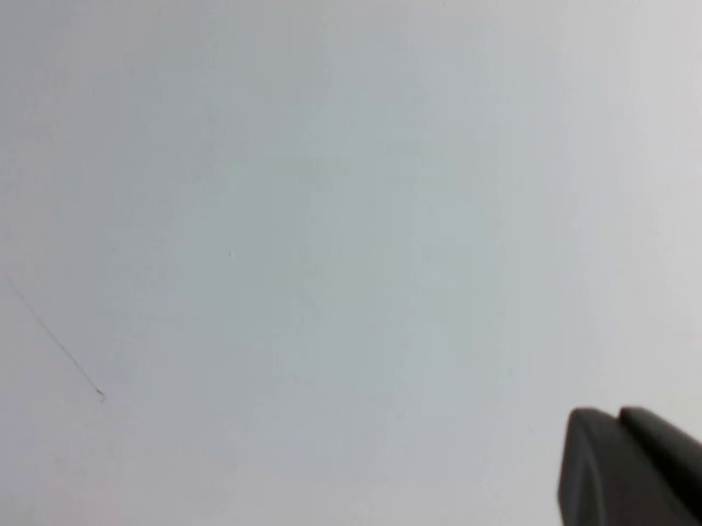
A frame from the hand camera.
Input: What's the depth of pixel (280, 186) in this frame?
Output: 40.7cm.
Input: Quick one: depth of pixel (204, 318)?
Output: About 40.9cm from the camera.
Input: What's the distance to pixel (448, 431) from the camera position?
Output: Estimated at 42.3cm.
Input: Can you tell how far pixel (695, 296) is from the camera?
Output: Pixel (695, 296) sits about 42.7cm away.
Input: Depth of pixel (48, 80) from the viewer?
Output: Looks like 39.3cm.
